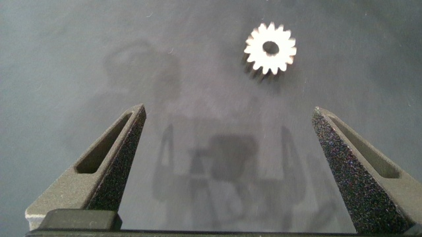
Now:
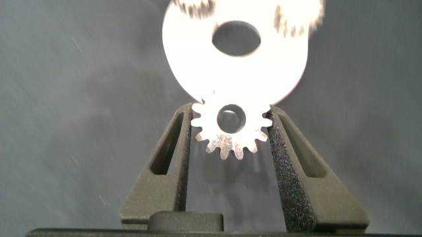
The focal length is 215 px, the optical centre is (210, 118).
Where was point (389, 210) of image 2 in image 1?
out of view
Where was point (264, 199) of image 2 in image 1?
[318, 70]
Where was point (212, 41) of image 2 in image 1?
out of view
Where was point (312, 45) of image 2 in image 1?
out of view
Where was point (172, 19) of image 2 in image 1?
out of view
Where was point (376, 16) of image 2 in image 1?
out of view
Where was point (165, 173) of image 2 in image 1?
on the gripper
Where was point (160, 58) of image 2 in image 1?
out of view
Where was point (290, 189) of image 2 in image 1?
on the gripper
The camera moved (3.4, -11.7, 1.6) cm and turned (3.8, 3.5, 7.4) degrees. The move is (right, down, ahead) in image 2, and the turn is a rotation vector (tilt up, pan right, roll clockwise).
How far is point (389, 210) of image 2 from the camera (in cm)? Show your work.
In image 1: out of view, so can't triangulate
Depth: about 19.9 cm
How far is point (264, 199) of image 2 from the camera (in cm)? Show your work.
In image 1: (318, 70)
Lens distortion: small
Corrected for the turn = (318, 70) rotated by (-3.8, -3.5, -7.4) degrees = (295, 74)
Shift in y = 74 - 199 = -125 px
Pixels from centre = 74 - 118 = -44 px
Depth = (focal length * move down - pixels from centre * move ahead) / shift = (215 * (-11.7) - (-44) * 1.6) / (-125) = (-2515.5 - (-70.4)) / (-125) = -2445.1 / (-125) = 19.6 cm
